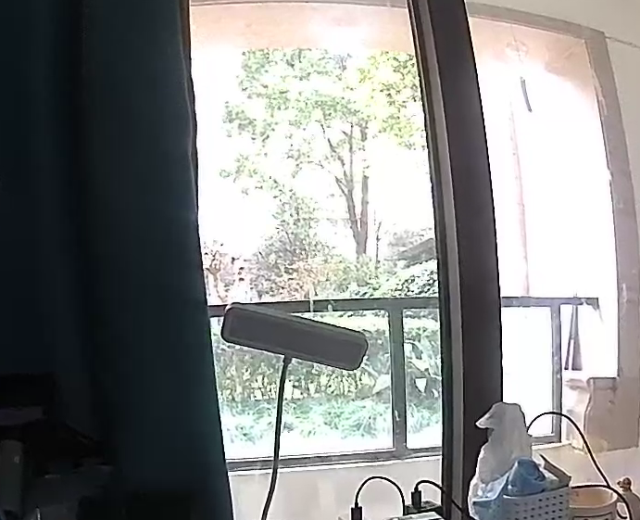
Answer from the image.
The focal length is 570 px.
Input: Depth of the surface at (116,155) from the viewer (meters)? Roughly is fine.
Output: 0.6 meters
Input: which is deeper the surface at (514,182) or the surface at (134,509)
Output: the surface at (514,182)
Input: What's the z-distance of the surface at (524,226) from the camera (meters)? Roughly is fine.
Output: 2.3 meters
